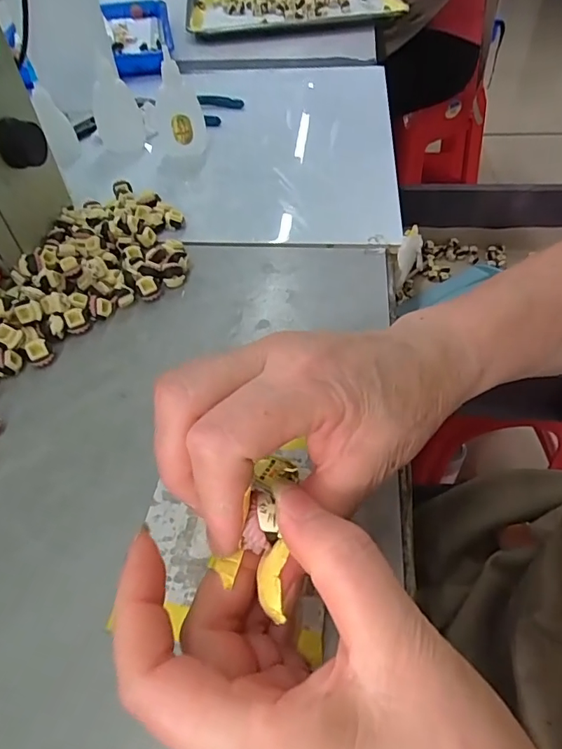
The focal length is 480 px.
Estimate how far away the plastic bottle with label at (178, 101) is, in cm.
45.9
